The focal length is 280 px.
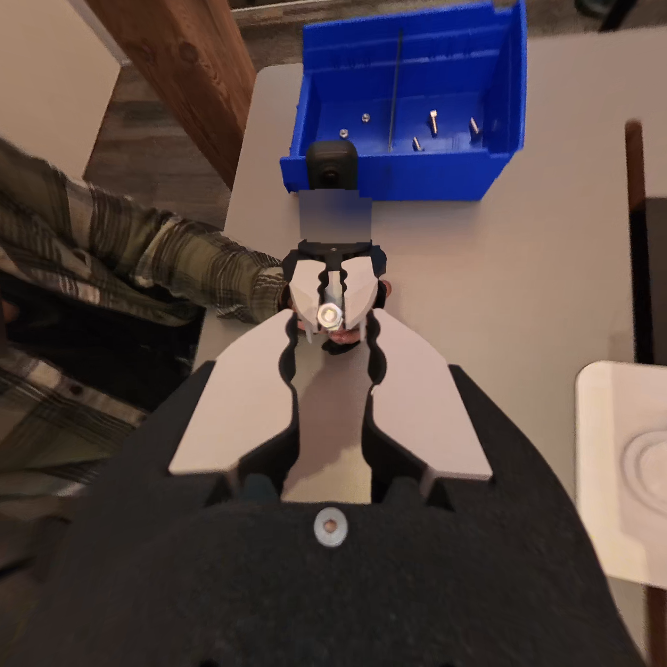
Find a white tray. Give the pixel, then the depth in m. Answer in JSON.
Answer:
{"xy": [620, 469], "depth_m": 0.313}

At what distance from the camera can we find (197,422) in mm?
72

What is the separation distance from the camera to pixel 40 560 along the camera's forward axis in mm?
474

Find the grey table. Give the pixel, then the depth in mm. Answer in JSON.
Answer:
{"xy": [505, 288], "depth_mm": 375}

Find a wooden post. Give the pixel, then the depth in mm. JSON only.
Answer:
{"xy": [180, 72], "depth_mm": 571}

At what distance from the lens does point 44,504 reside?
1.542ft

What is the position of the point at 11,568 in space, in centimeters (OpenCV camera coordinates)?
(-81.4, 59.4, 70.7)

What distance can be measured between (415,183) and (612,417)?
371 mm

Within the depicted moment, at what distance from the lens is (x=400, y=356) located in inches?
3.78

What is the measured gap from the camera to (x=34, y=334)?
30.6 centimetres

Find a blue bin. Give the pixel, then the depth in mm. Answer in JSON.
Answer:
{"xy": [397, 176], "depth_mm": 367}

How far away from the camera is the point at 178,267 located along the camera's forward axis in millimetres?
382

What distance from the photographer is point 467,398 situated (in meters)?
0.08

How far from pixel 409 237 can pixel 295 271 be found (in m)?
0.25

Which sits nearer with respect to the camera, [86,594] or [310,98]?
[86,594]

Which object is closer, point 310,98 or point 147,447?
point 147,447

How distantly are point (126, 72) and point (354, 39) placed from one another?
2.22 meters

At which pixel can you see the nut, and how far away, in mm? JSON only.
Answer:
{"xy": [328, 318], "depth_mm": 162}

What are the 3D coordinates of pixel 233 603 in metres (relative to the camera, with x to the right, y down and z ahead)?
(-0.015, 0.039, 0.041)

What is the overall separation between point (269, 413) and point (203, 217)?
1.59m

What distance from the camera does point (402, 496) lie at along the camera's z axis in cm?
5.7

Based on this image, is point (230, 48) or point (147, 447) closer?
point (147, 447)
